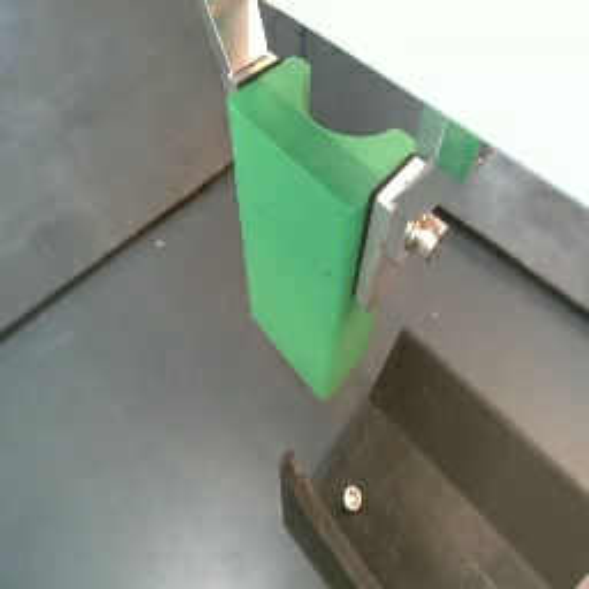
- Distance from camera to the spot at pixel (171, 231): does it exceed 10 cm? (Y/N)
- Y
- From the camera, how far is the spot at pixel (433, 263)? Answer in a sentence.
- The distance between the lens and the spot at pixel (433, 263) is 29.0 cm.
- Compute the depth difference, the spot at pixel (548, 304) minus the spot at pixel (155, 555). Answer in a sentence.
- Behind the spot at pixel (155, 555), at a greater camera distance, sits the spot at pixel (548, 304), by 7.4 cm.
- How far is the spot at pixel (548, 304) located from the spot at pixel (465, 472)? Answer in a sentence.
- distance from the spot at pixel (548, 304) to the spot at pixel (465, 472) is roughly 13.9 cm
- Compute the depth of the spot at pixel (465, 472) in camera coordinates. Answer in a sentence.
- From the look of it, the spot at pixel (465, 472) is 19.8 cm from the camera.
